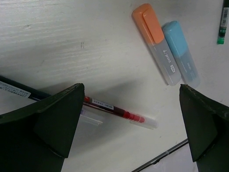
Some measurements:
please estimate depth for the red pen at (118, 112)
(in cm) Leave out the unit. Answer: 21.0
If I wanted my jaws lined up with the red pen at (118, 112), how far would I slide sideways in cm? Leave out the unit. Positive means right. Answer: -1.7
